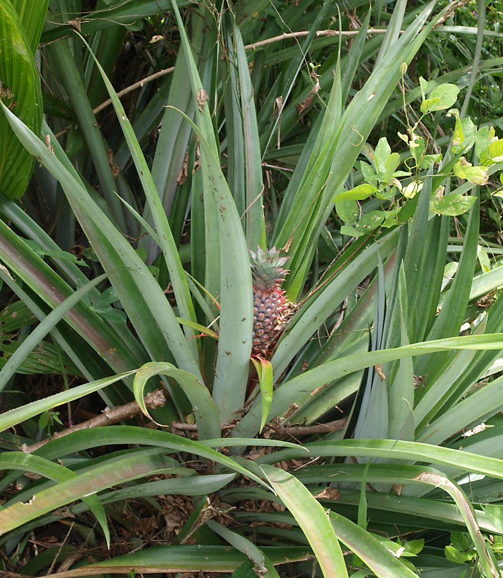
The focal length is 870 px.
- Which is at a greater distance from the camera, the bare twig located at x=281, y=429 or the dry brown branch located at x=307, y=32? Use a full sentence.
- Depth comparison of the bare twig located at x=281, y=429 and the dry brown branch located at x=307, y=32: the farther is the dry brown branch.
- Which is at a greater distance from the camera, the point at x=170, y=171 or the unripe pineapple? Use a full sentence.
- Depth comparison of the point at x=170, y=171 and the unripe pineapple: the farther is the point at x=170, y=171.
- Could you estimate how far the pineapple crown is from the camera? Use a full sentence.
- Relative to the camera, the pineapple crown sits at a depth of 1.52 meters.
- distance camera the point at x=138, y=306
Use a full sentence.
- The range from the camera to the point at x=138, y=306 is 1.58 meters.
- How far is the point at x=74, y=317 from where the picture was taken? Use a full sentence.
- The distance between the lens and the point at x=74, y=317 is 1.56 meters.
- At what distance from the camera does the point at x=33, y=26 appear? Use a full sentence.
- The point at x=33, y=26 sits 1.64 meters from the camera.
